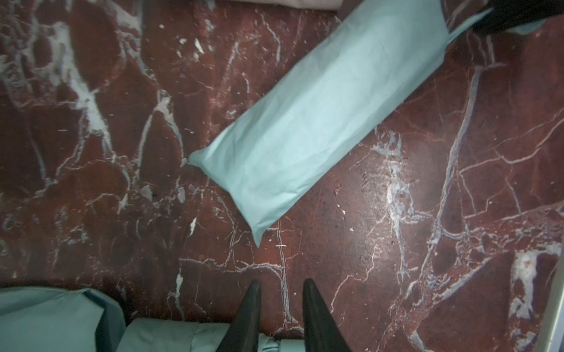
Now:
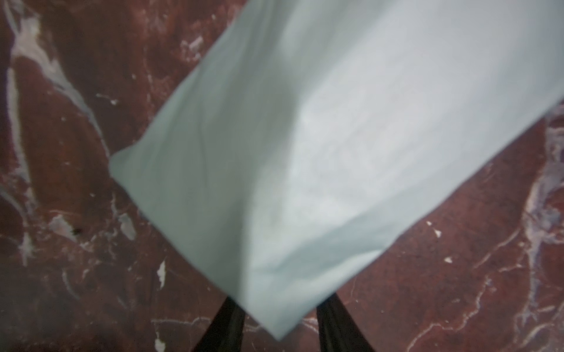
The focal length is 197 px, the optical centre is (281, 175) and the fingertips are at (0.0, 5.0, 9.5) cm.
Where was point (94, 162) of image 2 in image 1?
[174, 159]
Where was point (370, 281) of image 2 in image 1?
[309, 240]
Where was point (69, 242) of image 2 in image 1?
[147, 201]
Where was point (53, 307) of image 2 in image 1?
[123, 244]
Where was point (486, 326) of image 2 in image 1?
[380, 279]
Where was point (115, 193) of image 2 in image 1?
[180, 175]
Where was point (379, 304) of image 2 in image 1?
[315, 257]
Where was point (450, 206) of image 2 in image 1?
[348, 197]
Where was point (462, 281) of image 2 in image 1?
[361, 244]
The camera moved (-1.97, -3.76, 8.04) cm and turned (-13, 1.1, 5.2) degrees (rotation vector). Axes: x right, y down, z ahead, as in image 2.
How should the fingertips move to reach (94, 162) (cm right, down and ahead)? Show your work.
Same point in image 1: (174, 159)
Lens distortion: small
Without the rotation = (174, 159) rotated by (13, -1.1, -5.2) degrees = (161, 123)
Parallax in x = 161 − 94 = 67 px
Pixels from centre = 161 − 281 = -120 px
Depth = (focal length × move right − pixels from centre × move ahead) ÷ parallax = (197 × (-1.97) − (-120) × 8.04) ÷ 67 = (-388.09 − (-964.8)) ÷ 67 = 576.71 ÷ 67 = 8.6 cm
Right of the camera = (x − centre x) × depth ÷ focal length = (94 − 281) × 8.6 ÷ 197 = -8.2 cm
Down from the camera = (y − centre y) × depth ÷ focal length = (162 − 175) × 8.6 ÷ 197 = -0.6 cm
Offset = (right, down, depth) − fingertips = (-8.2, -0.6, 8.6) − (0.0, 5.0, 9.5) = (-8.2, -5.6, -0.9) cm
Would the fingertips close on that exact spot? no
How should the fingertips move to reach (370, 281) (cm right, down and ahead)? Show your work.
Same point in image 1: (309, 240)
Lens distortion: small
Without the rotation = (309, 240) rotated by (13, -1.1, -5.2) degrees = (307, 191)
Parallax in y = 191 − 281 = -90 px
Pixels from centre = 191 − 175 = 16 px
Depth = (focal length × move down − pixels from centre × move ahead) ÷ parallax = (197 × (-3.76) − 16 × 8.04) ÷ (-90) = (-740.72 − 128.64) ÷ (-90) = -869.36 ÷ (-90) = 9.7 cm
Right of the camera ≈ 4.4 cm
Down from the camera ≈ 4.9 cm
Offset = (right, down, depth) − fingertips = (4.4, 4.9, 9.7) − (0.0, 5.0, 9.5) = (4.4, -0.1, 0.2) cm
Would the fingertips close on that exact spot? maybe
